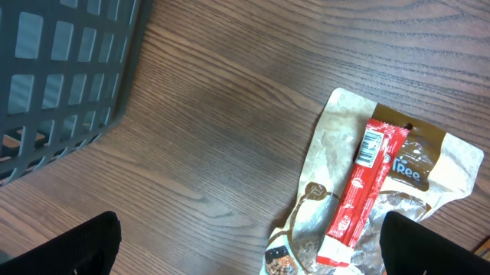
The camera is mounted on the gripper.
**Question:** my fingertips and the red stick pack: how far apart?
A: 7 in B: 3 in
**Answer:** A

